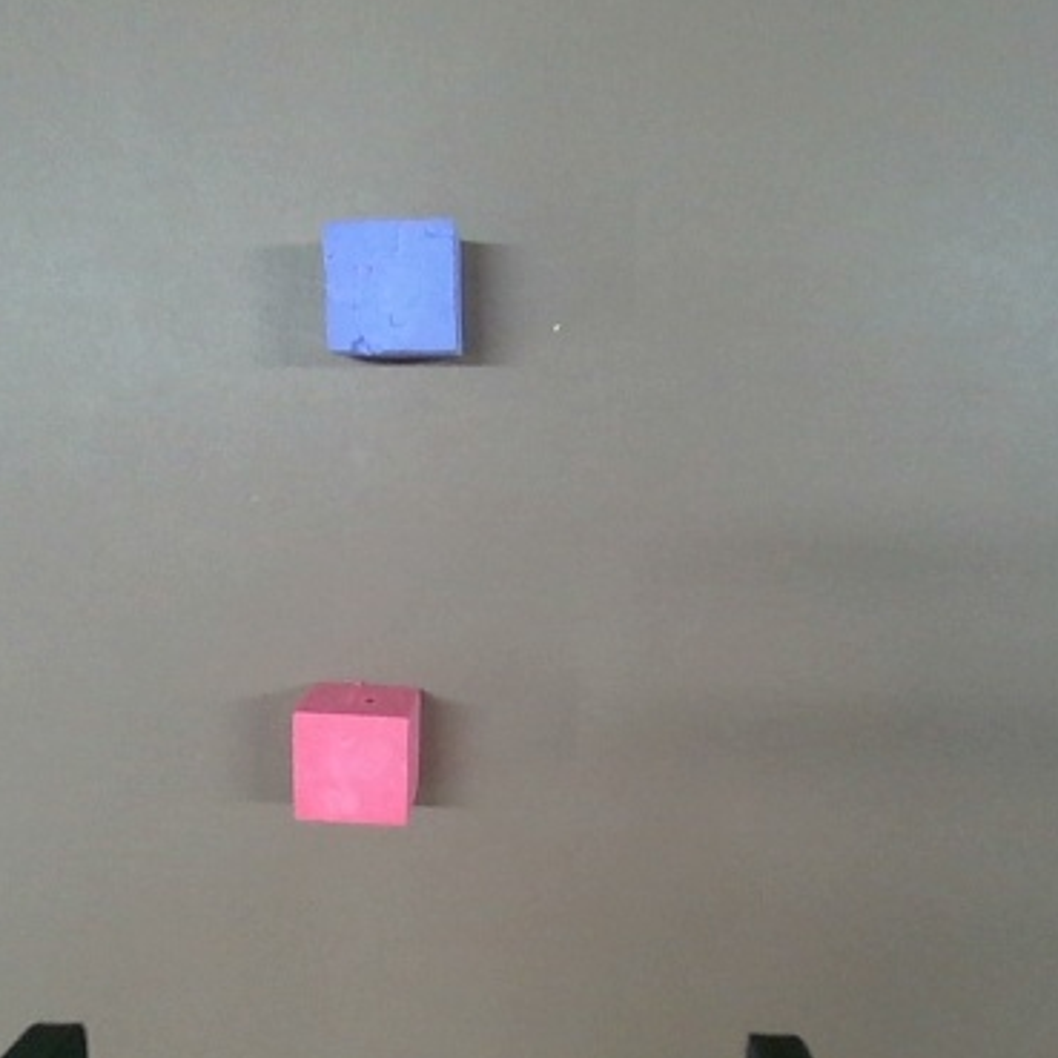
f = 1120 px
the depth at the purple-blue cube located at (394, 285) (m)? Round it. 0.52 m
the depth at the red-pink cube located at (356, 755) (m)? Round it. 0.57 m
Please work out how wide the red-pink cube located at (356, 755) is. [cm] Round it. 7 cm
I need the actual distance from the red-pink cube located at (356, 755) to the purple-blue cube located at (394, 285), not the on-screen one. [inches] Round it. 9 in
